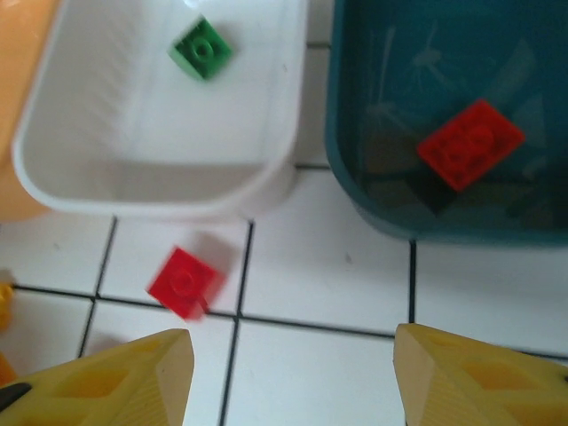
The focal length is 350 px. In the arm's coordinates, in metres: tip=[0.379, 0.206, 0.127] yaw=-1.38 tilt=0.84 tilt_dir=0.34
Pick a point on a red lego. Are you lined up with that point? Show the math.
Red lego: pixel (466, 148)
Spot straight below the gripper: (325, 348)
Error right in the image ≈ 0.086 m
Error up in the image ≈ 0.102 m
Image right, in the arm's axes = (cos(yaw), sin(yaw)) = (cos(-1.38), sin(-1.38)) = (0.190, -0.982)
Image up, in the arm's axes = (-sin(yaw), cos(yaw)) = (0.982, 0.190)
Move = error right * image right + error up * image up = 0.086 * (0.190, -0.982) + 0.102 * (0.982, 0.190) = (0.117, -0.065) m
Goal = tip + move = (0.379, 0.206) + (0.117, -0.065) = (0.496, 0.141) m
Length of the move = sqrt(0.117^2 + (-0.065)^2) = 0.134 m
Lined up (within 0.02 m)? 0.134 >= 0.02, so no
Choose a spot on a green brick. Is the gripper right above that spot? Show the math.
Green brick: pixel (200, 52)
Spot straight below the gripper: (325, 348)
Error right in the image ≈ -0.076 m
Error up in the image ≈ 0.198 m
Image right, in the arm's axes = (cos(yaw), sin(yaw)) = (cos(-1.38), sin(-1.38)) = (0.190, -0.982)
Image up, in the arm's axes = (-sin(yaw), cos(yaw)) = (0.982, 0.190)
Move = error right * image right + error up * image up = -0.076 * (0.190, -0.982) + 0.198 * (0.982, 0.190) = (0.180, 0.112) m
Goal = tip + move = (0.379, 0.206) + (0.180, 0.112) = (0.559, 0.318) m
Length of the move = sqrt(0.180^2 + 0.112^2) = 0.212 m
Lined up (within 0.02 m)? 0.212 >= 0.02, so no
